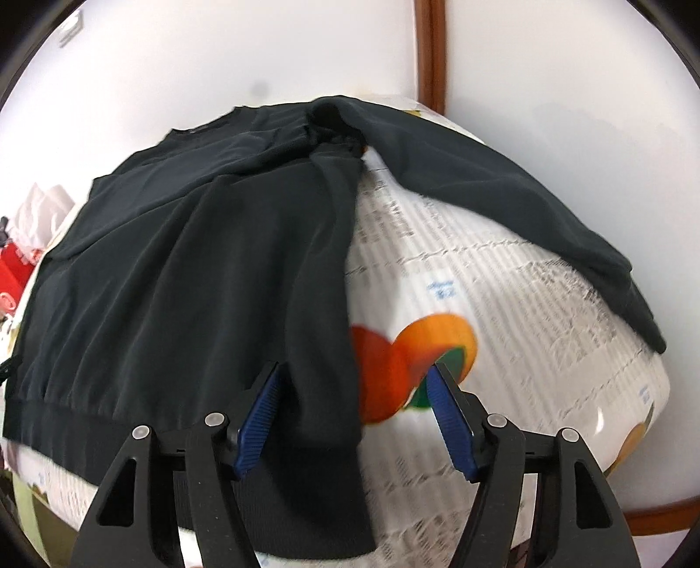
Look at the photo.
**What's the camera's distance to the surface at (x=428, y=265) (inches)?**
Approximately 6.7 inches

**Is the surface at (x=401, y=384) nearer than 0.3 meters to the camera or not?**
Yep

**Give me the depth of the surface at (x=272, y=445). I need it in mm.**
Approximately 99 millimeters

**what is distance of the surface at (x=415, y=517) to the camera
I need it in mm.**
Approximately 87 millimeters

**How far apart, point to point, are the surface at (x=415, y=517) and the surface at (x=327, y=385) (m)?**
Approximately 0.075 meters

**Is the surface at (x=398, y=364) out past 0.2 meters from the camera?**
Nope

